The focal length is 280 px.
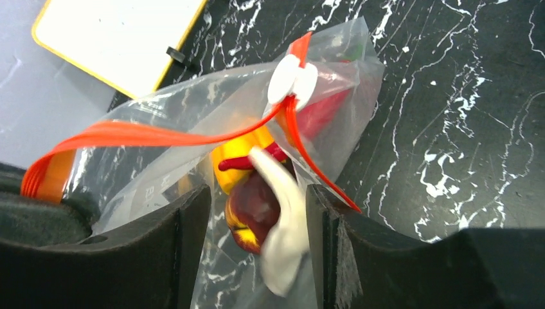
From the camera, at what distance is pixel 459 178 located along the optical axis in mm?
238

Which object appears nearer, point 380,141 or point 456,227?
point 456,227

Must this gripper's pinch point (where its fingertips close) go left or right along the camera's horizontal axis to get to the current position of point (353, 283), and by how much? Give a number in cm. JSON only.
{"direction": "right", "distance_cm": 2.8}

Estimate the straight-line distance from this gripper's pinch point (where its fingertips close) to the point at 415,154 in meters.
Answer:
0.181

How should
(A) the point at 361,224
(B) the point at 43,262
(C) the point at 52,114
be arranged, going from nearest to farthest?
1. (B) the point at 43,262
2. (A) the point at 361,224
3. (C) the point at 52,114

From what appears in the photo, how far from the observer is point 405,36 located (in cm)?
29.1

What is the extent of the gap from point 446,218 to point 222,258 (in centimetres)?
24.3

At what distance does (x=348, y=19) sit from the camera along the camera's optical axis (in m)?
0.329

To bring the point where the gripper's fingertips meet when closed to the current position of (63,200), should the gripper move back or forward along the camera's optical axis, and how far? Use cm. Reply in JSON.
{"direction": "back", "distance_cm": 5.9}

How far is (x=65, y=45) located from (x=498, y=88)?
562mm

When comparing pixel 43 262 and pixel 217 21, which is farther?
pixel 217 21

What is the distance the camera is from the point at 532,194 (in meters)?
0.213

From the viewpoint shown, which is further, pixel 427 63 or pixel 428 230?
pixel 427 63

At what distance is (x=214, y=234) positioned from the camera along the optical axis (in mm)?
350

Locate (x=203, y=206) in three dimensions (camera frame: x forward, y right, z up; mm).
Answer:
(132, -33, -23)

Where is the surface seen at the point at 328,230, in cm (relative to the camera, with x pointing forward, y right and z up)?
(9.4, 1.9, -2.5)

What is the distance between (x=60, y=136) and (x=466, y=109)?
0.644 metres

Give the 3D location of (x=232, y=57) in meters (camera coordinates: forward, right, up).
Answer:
(0.410, -0.060, 0.147)

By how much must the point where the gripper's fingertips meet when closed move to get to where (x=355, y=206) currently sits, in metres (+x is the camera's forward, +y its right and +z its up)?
(0.120, 0.088, -0.031)

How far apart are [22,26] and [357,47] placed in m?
0.518

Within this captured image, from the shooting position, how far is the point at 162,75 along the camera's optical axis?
43.7 centimetres

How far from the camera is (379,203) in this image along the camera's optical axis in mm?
265

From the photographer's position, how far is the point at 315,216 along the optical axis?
11.7cm

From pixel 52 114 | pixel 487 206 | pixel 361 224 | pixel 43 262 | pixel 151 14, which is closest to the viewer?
pixel 43 262

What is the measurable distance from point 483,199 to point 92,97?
639 mm

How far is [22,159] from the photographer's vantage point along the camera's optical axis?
49.5 cm

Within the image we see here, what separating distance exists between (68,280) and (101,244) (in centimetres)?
2.2
